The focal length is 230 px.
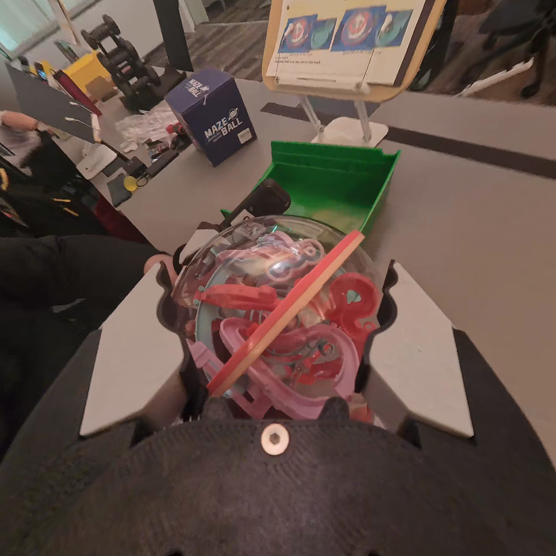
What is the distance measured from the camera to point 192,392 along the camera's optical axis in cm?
7.5

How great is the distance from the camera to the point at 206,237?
7.96 inches

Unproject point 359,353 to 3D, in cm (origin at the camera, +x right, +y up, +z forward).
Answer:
(4.7, -4.4, 13.4)

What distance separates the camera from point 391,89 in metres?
0.38

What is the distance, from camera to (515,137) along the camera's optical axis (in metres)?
0.46

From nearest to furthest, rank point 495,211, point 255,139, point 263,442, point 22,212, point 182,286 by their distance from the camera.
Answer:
point 263,442, point 182,286, point 495,211, point 255,139, point 22,212

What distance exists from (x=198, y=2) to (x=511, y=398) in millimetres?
6096

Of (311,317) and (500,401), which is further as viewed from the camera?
(311,317)

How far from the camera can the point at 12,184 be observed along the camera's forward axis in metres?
0.90

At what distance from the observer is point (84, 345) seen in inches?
2.94

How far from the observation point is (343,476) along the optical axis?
4.4 cm

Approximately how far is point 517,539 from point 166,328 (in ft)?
0.31

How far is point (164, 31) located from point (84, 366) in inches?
79.61

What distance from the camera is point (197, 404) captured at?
0.294ft

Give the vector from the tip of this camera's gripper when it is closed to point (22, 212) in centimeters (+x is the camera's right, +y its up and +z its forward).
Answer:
(-100.7, 24.1, 76.6)

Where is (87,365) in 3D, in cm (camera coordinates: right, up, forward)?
(-5.6, -2.6, 6.8)

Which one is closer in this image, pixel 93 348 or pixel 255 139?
pixel 93 348

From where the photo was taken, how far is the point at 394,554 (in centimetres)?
3.6

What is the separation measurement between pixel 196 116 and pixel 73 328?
57.1cm

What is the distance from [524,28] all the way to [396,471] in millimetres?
2515

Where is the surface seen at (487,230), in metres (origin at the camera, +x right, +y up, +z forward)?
(0.356, 0.080, 0.396)

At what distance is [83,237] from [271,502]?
0.52m

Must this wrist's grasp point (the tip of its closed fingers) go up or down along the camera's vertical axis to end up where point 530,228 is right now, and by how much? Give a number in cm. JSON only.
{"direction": "up", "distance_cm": 6.6}

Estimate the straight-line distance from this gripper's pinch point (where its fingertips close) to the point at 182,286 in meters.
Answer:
0.07

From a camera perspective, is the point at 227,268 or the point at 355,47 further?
the point at 355,47

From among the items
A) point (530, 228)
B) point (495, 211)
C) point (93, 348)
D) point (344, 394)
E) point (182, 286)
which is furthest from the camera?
point (495, 211)

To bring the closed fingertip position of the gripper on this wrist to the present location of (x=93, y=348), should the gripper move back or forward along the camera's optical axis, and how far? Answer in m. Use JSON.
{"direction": "back", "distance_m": 0.079}
